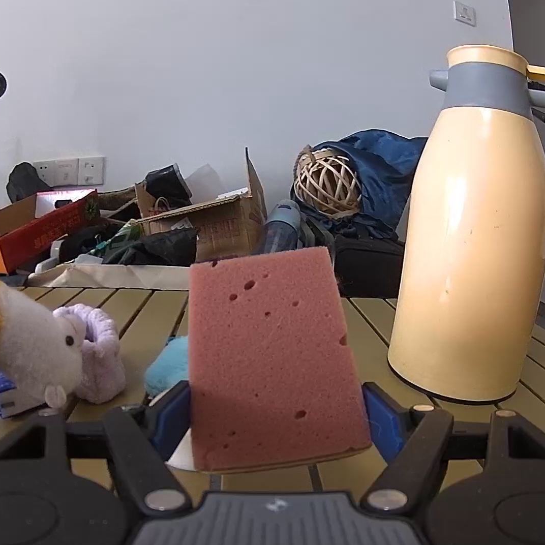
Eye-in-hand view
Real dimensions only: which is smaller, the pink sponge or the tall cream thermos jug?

The pink sponge

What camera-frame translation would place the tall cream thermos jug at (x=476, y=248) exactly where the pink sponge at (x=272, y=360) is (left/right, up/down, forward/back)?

15.6 cm left, 6.3 cm down and 12.4 cm back

